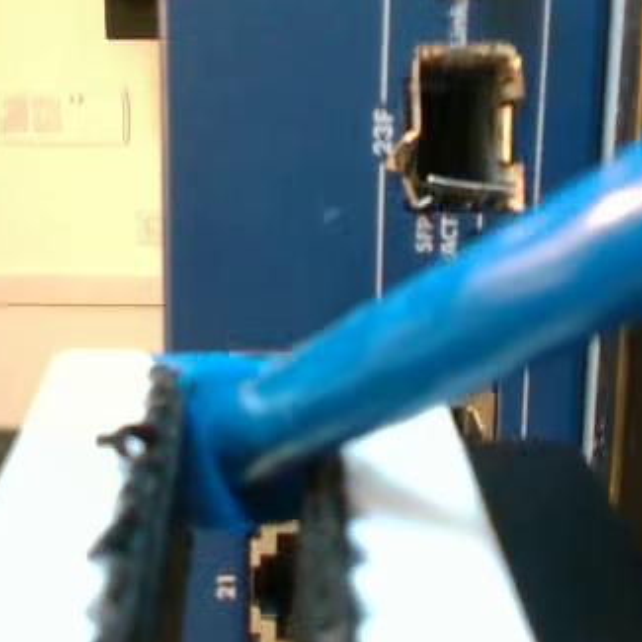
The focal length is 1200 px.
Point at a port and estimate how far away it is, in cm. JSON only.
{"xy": [455, 164], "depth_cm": 12.5}
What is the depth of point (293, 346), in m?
0.130
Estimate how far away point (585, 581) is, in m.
0.077
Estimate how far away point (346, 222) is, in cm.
12.6
